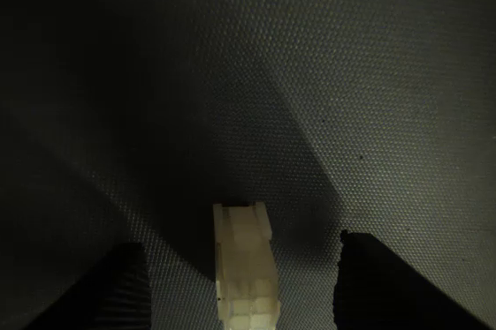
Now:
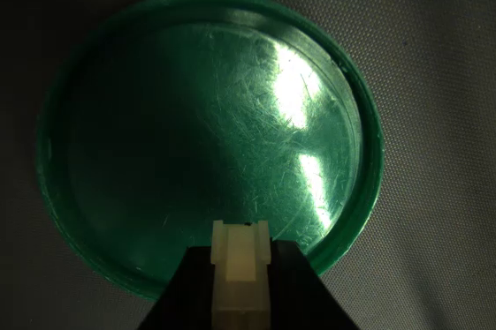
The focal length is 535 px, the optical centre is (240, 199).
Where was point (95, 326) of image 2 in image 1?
out of view
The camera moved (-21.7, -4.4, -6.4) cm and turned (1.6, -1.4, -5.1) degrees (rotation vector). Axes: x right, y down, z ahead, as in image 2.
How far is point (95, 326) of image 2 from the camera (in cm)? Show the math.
Same point in image 1: out of view, so can't triangulate
Depth ≈ 19.2 cm
